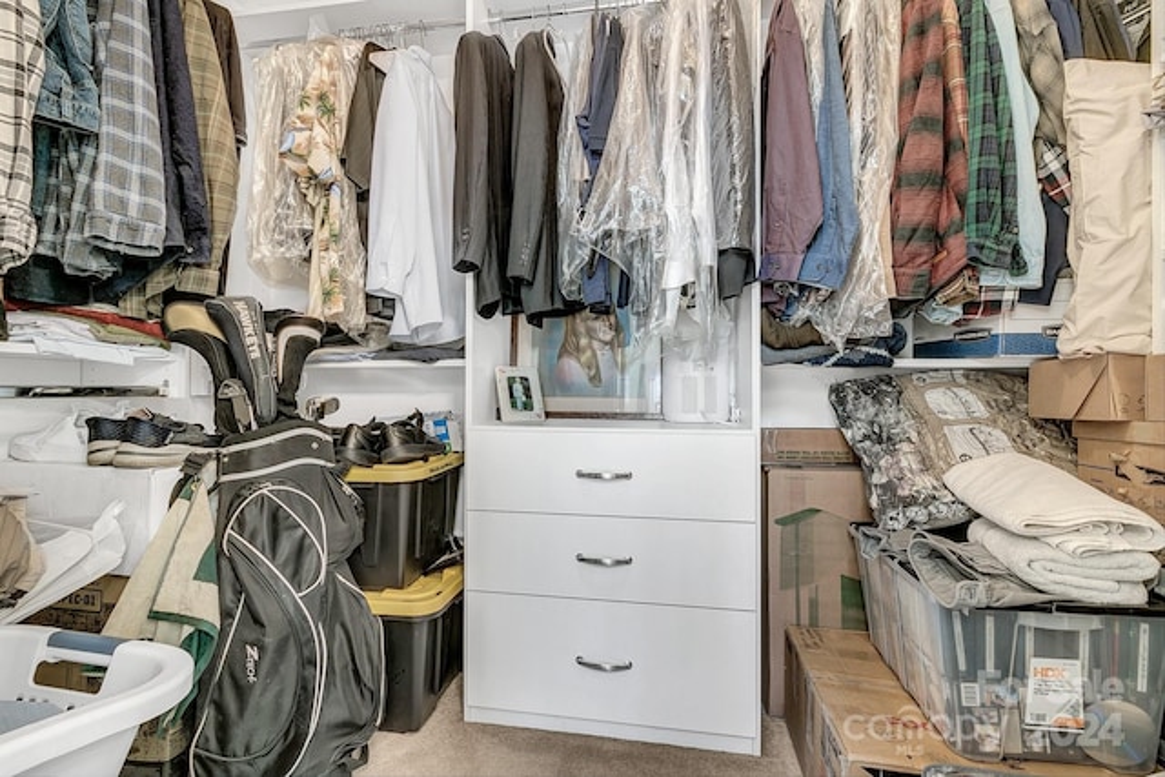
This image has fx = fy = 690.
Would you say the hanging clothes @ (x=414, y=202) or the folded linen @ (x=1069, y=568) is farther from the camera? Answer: The hanging clothes
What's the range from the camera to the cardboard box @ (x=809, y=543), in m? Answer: 1.747 meters
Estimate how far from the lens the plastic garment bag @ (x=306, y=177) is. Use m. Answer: 1.825 meters
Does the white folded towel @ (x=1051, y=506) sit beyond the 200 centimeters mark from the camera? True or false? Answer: False
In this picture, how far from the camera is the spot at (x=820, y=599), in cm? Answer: 173.9 centimeters
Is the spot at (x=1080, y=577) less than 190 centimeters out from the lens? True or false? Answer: True
